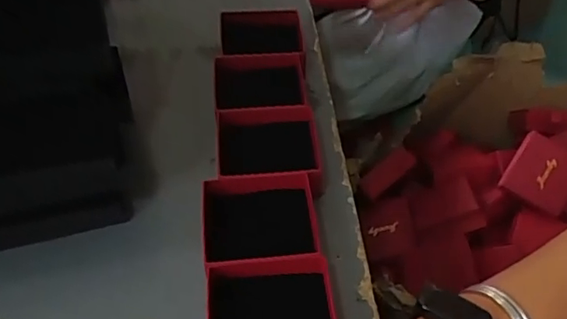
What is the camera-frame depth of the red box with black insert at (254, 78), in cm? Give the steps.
Edges: (214, 83), (304, 78)
True size across the view ≈ 8.9 cm
Apparent size = √((304 − 214)² + (83 − 78)²) = 90 px
Focal length ≈ 560 px
Depth = focal length × true size ÷ apparent size = 560 × 8.9 ÷ 90 = 55.4 cm
